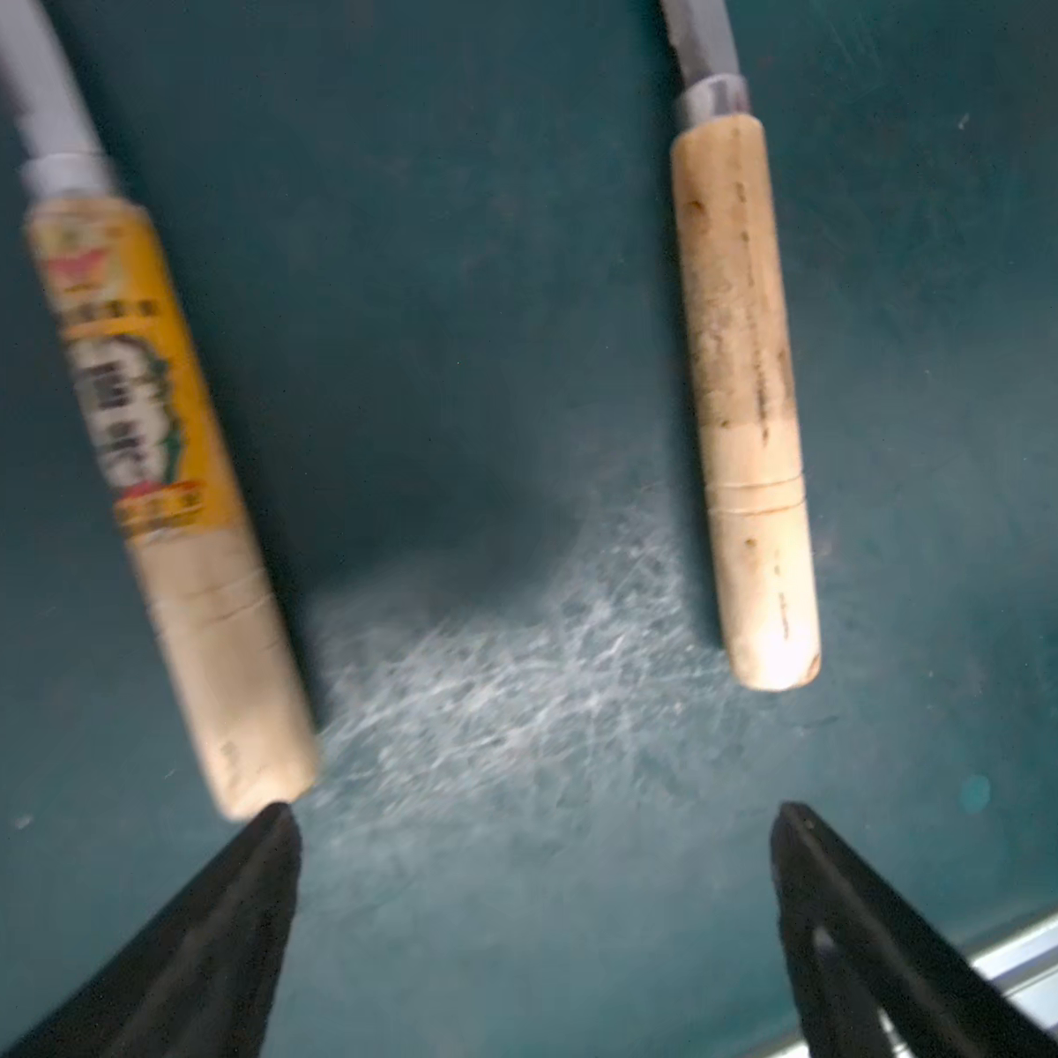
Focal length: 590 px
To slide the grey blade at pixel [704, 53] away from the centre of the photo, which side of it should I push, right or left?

Left.

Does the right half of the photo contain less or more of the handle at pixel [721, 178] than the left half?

More.

